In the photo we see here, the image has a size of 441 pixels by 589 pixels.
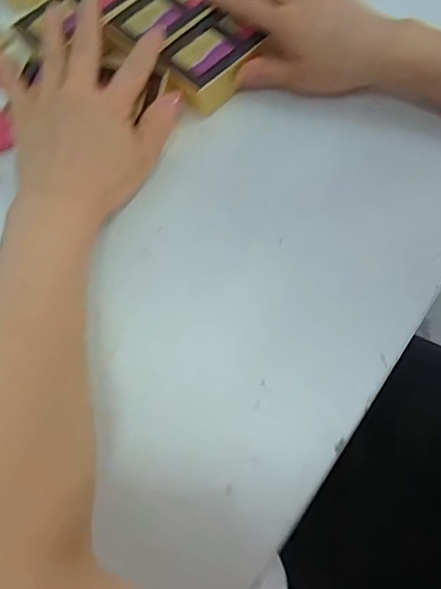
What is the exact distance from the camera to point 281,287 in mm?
330

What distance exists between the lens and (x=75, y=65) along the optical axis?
0.34 meters

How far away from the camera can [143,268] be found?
0.34 meters

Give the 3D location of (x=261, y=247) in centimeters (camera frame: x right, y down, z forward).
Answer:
(3.0, -3.4, 34.0)

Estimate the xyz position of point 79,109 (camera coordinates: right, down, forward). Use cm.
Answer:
(-9.1, -12.3, 32.6)

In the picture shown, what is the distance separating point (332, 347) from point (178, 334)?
0.10 meters

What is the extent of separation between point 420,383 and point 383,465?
8.3 centimetres

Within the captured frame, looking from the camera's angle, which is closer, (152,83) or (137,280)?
(137,280)

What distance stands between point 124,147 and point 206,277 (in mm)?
104

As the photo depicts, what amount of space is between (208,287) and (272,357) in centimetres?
6.5

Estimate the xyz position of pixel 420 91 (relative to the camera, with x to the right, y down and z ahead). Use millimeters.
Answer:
(149, -151, 334)

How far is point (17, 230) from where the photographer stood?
1.007ft

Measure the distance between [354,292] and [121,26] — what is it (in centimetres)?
28.1

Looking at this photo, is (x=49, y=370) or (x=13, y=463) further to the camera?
(x=49, y=370)

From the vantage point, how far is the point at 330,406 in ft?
0.99

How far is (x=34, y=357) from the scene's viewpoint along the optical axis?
0.29 metres

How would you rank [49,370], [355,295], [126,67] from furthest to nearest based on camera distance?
[126,67] → [355,295] → [49,370]

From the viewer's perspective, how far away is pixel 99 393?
0.29 m

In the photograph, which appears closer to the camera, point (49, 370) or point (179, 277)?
point (49, 370)

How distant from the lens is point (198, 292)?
335mm

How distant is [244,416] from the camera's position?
0.30 metres

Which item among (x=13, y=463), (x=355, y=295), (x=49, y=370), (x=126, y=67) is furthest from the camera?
(x=126, y=67)

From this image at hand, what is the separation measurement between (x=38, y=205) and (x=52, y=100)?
0.248 feet
